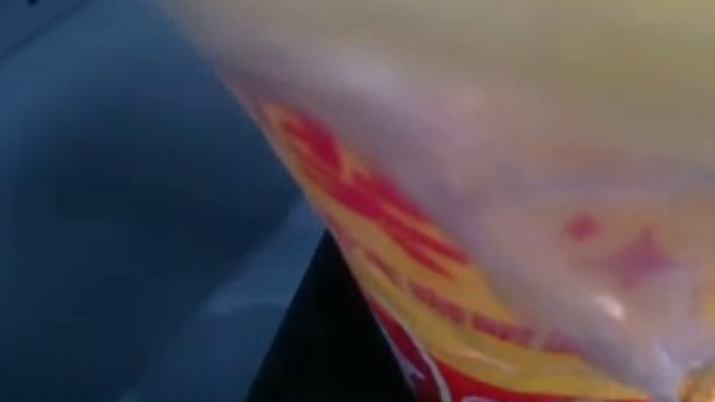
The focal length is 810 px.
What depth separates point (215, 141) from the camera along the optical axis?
0.366 meters

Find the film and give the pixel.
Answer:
[634,40]

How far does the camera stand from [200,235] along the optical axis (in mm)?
342

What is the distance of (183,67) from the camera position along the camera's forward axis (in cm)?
38.5

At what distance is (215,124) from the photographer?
1.215 feet

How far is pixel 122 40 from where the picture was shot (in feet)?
1.280

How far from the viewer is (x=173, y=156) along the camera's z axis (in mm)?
360
